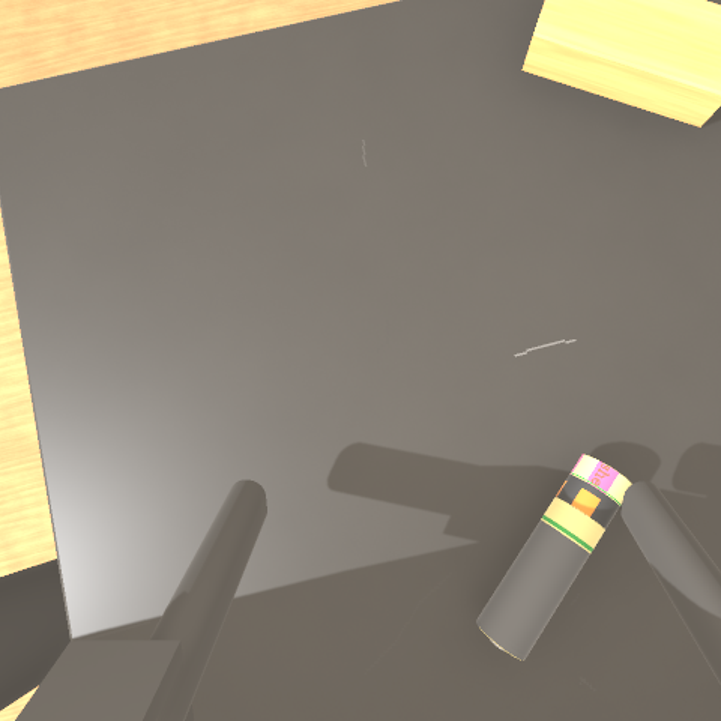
I need the distance from the fingertips to the block.
[a] 17 centimeters
[b] 8 centimeters
=> [a] 17 centimeters
What's the spacing between the jaw tips and the surface at [292, 355]?
[a] 23 centimeters
[b] 4 centimeters
[c] 8 centimeters
[d] 13 centimeters
=> [c] 8 centimeters
The gripper needs to line up with the battery; what side-to-side move does that take?
[a] left 3 centimeters
[b] right 3 centimeters
=> [b] right 3 centimeters
Please say distance from gripper finger tip until the surface at [257, 594].
[a] 3 centimeters
[b] 7 centimeters
[c] 12 centimeters
[d] 5 centimeters
=> [b] 7 centimeters
What's the spacing between the jaw tips and the surface at [455, 458]?
[a] 3 centimeters
[b] 5 centimeters
=> [a] 3 centimeters
I'd like to know the vertical offset, gripper frame, from my fingers' line to the battery. Give it in cm. A rough figure will do.
=> down 2 centimeters
